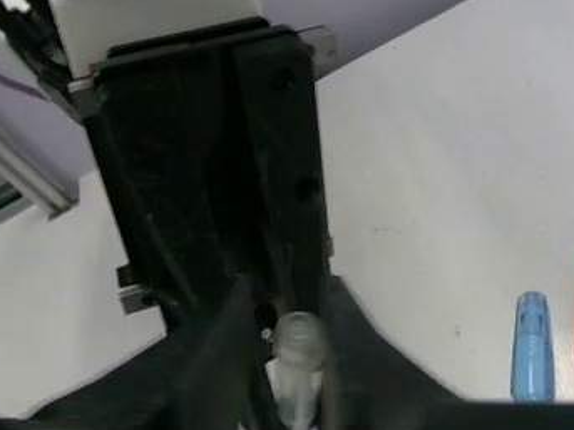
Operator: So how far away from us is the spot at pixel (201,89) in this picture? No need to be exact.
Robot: 19 centimetres
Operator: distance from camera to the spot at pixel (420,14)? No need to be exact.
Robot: 80 centimetres
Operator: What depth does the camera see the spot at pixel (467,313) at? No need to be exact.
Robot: 50 centimetres
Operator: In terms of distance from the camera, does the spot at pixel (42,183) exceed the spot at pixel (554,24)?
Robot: yes
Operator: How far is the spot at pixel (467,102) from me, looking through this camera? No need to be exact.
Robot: 64 centimetres
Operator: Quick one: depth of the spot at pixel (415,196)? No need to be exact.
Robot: 60 centimetres
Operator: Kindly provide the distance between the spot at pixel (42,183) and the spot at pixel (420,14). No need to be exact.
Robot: 52 centimetres
